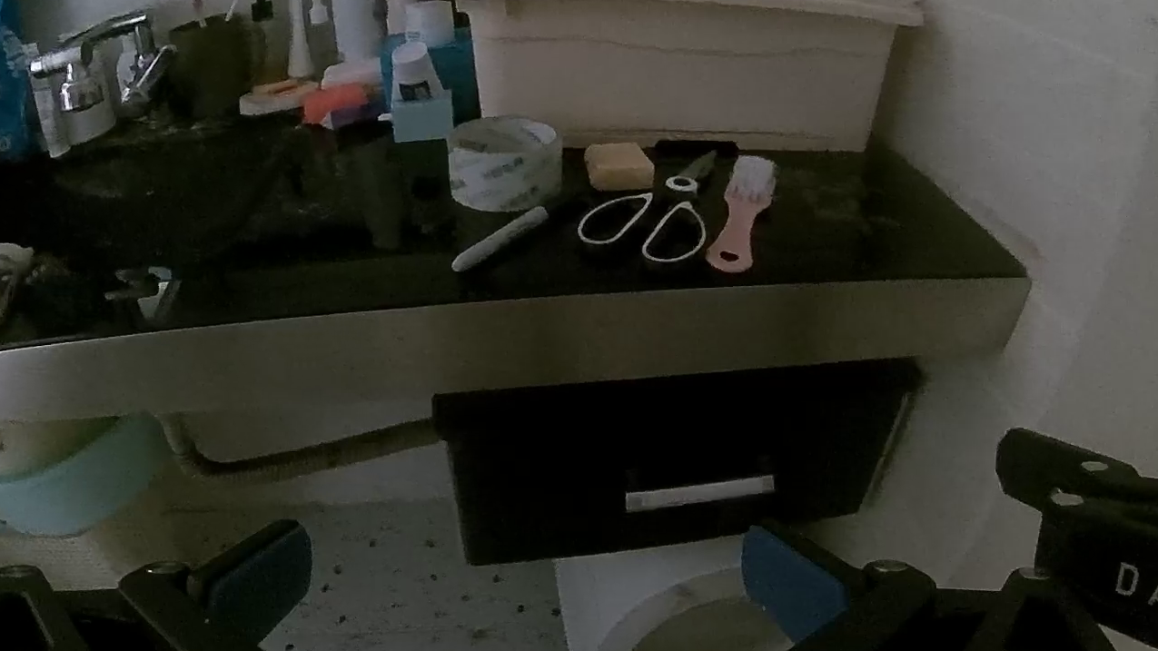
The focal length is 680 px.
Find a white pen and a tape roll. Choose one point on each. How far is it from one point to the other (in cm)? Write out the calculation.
White pen: pixel (537, 215), depth ≈ 43.1 cm
Tape roll: pixel (507, 158), depth ≈ 43.6 cm
Offset across the image ≈ 4.5 cm
Depth offset = 43.6 - 43.1 = 0.5 cm
Distance = √(offset across the image² + depth offset²) = √(4.5² + 0.5²) = 4.5 cm
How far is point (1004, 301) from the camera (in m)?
0.419
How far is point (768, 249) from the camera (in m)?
0.421
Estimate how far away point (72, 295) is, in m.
0.404
